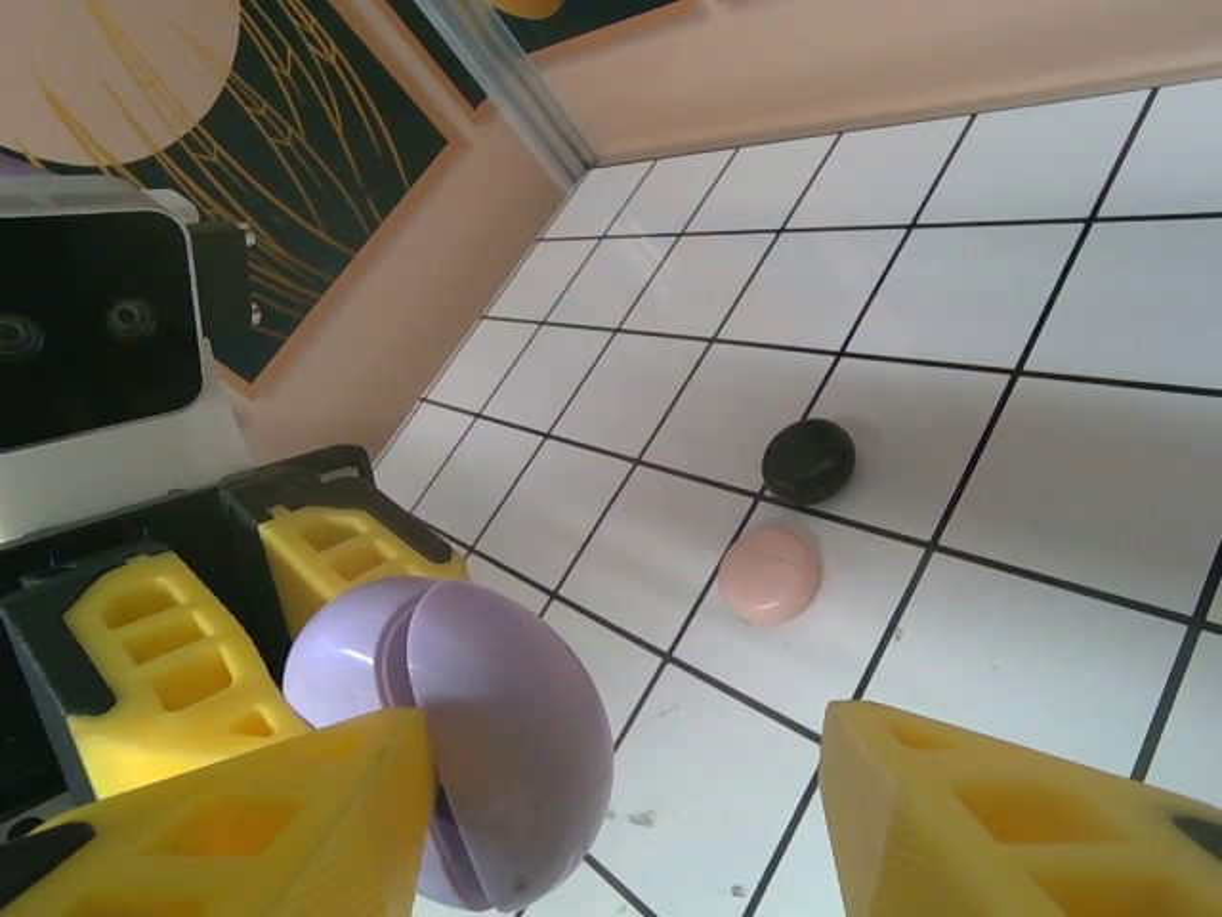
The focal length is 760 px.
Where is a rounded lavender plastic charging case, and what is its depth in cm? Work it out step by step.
Position in the image: (520, 734)
Endpoints: (369, 585), (566, 876)
Size in the image = √((566 − 369)² + (876 − 585)²) = 351 px
True size ≈ 4.6 cm
Depth = focal length × true size ÷ size in the image = 760 × 4.6 ÷ 351 = 10.0 cm
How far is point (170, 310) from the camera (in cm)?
14.1
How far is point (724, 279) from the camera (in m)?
0.543
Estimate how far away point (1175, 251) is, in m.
0.352
